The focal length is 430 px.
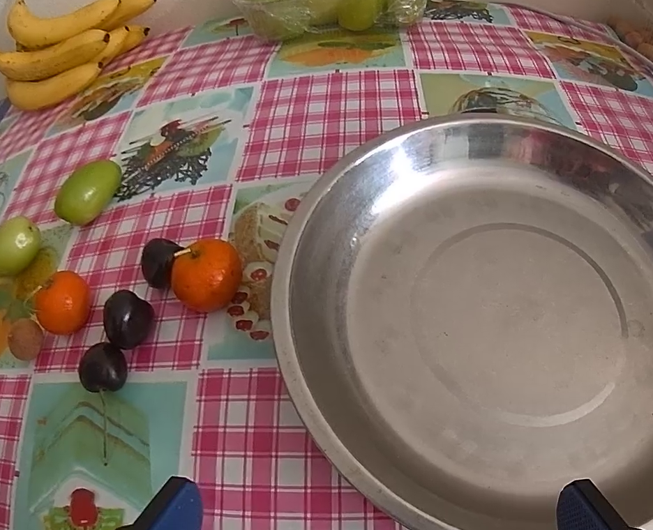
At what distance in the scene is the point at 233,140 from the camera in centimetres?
30.0

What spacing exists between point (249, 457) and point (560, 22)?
0.530m

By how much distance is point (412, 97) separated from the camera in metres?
0.305

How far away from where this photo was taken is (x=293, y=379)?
6.16 inches

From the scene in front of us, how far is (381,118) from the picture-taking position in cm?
29.3

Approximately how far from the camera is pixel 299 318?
0.584ft

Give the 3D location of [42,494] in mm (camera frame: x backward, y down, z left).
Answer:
(-171, 111, 160)

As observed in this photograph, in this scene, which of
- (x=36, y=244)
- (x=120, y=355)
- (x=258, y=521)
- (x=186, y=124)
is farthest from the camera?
(x=186, y=124)

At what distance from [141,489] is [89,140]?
0.314 m

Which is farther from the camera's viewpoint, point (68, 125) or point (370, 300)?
point (68, 125)

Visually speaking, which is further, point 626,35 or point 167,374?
point 626,35

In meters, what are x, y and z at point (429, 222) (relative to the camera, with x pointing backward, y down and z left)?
(-0.231, -0.024, -0.056)

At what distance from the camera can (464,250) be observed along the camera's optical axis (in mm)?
219

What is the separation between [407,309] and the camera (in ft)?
0.669

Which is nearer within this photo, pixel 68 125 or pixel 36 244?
pixel 36 244

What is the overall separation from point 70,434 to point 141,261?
0.337 ft

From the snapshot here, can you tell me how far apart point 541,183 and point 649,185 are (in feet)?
0.223

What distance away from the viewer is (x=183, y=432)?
0.183 m

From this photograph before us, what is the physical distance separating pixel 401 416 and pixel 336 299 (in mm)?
64

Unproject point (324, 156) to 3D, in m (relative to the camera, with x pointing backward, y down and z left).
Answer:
(-0.276, -0.072, 0.003)

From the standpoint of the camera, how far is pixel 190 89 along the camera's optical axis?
354 millimetres

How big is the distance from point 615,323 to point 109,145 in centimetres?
39.3

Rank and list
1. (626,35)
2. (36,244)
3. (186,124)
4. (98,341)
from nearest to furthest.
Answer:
(98,341), (36,244), (186,124), (626,35)
